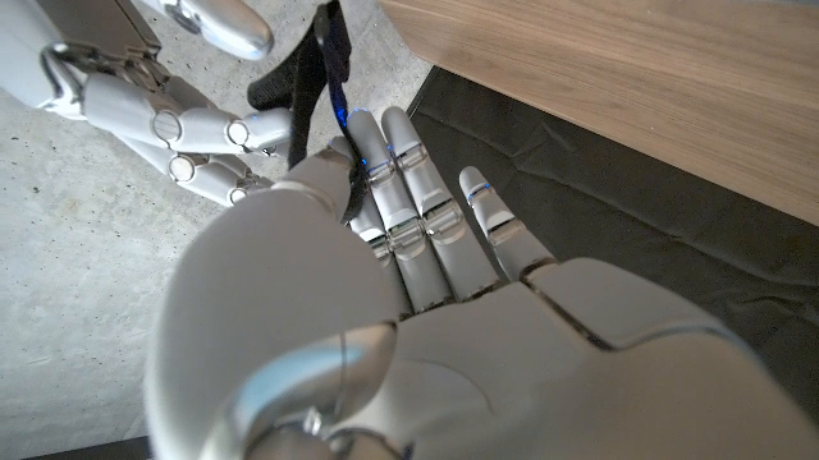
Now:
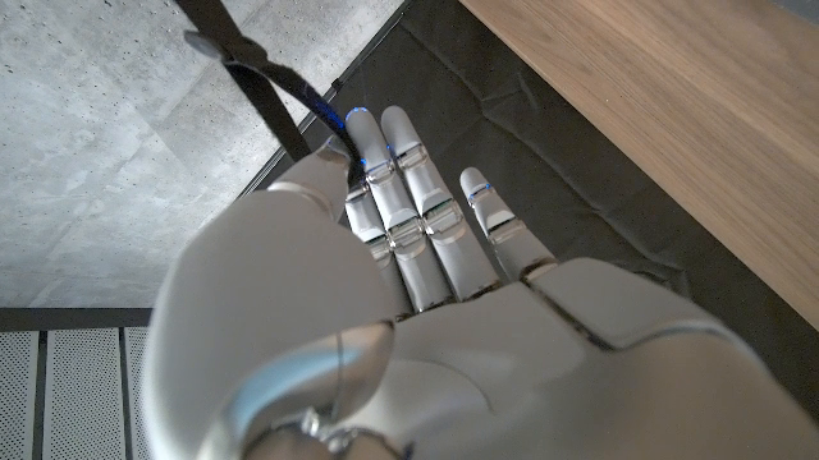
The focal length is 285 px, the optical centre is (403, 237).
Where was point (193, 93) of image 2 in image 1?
hidden
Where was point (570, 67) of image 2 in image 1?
[599, 107]
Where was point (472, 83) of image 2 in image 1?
[499, 144]
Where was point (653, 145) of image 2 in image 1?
[723, 158]
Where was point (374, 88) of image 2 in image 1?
hidden
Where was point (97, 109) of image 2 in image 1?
[180, 248]
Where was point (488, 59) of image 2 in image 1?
[508, 119]
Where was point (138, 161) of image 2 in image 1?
hidden
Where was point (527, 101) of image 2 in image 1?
[560, 146]
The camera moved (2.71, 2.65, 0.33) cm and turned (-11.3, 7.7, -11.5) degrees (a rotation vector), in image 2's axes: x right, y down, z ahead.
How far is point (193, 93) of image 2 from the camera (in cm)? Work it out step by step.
Match in image 1: hidden, so can't triangulate
Depth by eye ≈ 72.0 cm
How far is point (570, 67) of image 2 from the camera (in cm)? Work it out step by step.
Match in image 1: (599, 107)
Lens distortion: small, but non-square pixels can throw off triangulation
Depth by eye ≈ 42.3 cm
